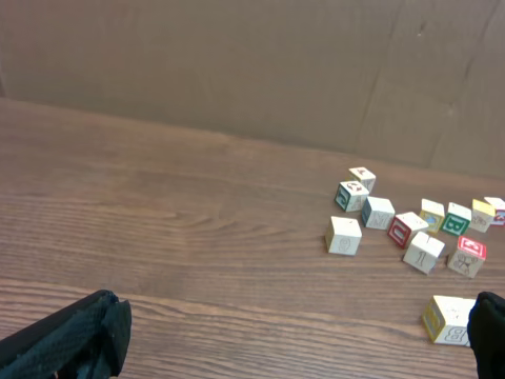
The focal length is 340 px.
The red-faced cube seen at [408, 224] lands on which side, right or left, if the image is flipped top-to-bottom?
right
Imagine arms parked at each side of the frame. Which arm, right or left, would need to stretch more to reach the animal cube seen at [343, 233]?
left
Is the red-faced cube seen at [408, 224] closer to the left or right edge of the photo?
right
